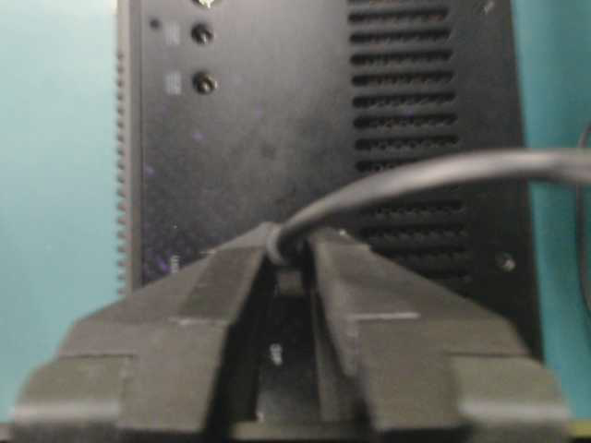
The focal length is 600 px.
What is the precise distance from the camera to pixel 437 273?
165 mm

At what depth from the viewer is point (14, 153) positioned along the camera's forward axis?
1.156ft

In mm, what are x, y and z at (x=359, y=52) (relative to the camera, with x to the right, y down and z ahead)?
(19, -50, 168)

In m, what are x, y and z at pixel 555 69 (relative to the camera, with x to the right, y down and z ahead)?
(0.150, -0.092, 0.343)

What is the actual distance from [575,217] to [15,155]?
12.84 inches

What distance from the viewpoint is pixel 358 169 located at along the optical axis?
0.169 m

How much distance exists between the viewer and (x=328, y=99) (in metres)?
0.168

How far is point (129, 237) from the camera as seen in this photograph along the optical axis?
0.168 metres

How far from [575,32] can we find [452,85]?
0.223 metres

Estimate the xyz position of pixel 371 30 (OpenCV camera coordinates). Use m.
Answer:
(0.022, -0.056, 0.168)

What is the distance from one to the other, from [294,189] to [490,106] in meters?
0.059

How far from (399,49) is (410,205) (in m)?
0.044

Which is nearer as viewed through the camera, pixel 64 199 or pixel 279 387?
pixel 279 387

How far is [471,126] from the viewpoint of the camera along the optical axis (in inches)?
6.56

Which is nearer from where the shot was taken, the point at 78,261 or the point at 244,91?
the point at 244,91

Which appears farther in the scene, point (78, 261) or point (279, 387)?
point (78, 261)

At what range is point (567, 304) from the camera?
34.0 centimetres

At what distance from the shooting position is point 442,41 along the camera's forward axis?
16.8 cm

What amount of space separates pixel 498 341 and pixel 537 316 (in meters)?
0.090

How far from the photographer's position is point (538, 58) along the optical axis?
0.344 m
